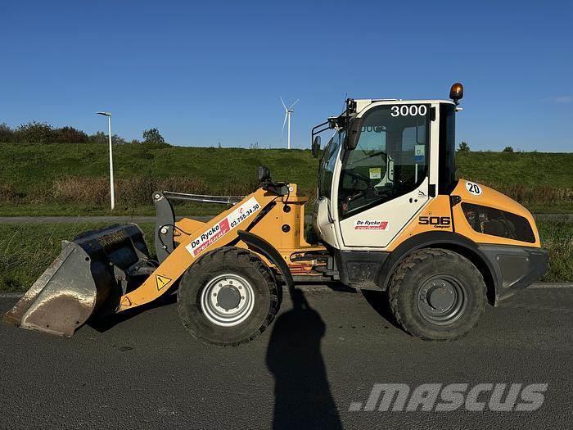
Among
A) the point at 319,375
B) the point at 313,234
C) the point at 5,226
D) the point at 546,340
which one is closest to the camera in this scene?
the point at 319,375

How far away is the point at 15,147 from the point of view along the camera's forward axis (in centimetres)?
3641

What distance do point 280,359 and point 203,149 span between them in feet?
121

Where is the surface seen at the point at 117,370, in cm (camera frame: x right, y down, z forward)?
(-146, 134, 372)

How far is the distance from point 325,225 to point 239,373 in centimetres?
202

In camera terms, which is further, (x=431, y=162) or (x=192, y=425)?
(x=431, y=162)

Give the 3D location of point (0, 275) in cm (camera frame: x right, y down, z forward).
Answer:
(-447, 95, 673)

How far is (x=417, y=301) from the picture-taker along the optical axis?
4.38m

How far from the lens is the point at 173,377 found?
3.59 m

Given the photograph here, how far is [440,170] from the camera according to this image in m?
4.50

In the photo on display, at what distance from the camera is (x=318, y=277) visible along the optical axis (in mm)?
5102

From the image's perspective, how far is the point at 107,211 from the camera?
17766mm

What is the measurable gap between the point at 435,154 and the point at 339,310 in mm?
2191

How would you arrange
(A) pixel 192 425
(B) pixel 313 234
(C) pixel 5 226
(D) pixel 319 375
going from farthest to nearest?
1. (C) pixel 5 226
2. (B) pixel 313 234
3. (D) pixel 319 375
4. (A) pixel 192 425

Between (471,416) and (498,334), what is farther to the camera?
(498,334)

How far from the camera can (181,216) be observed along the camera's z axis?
52.0 ft

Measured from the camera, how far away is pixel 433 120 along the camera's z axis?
447 cm

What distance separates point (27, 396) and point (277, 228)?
2.87 metres

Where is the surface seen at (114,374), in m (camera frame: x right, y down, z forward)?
(-1.46, 1.35, 3.64)

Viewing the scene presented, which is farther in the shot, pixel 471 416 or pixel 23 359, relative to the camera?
pixel 23 359

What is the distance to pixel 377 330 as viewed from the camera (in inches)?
184

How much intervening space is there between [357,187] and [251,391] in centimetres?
238

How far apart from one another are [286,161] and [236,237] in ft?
103
